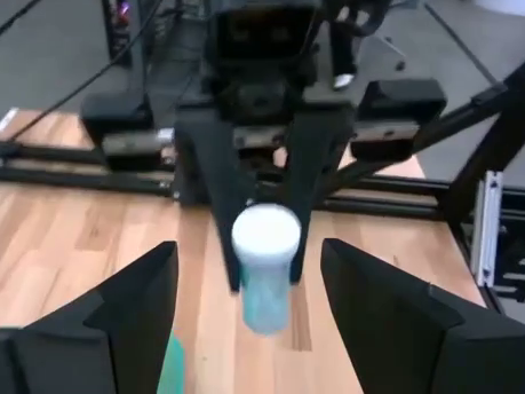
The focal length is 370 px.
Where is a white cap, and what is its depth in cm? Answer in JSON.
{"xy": [264, 233], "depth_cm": 14.3}
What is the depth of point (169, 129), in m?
0.202
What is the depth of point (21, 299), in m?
0.440
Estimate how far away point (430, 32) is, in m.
3.277
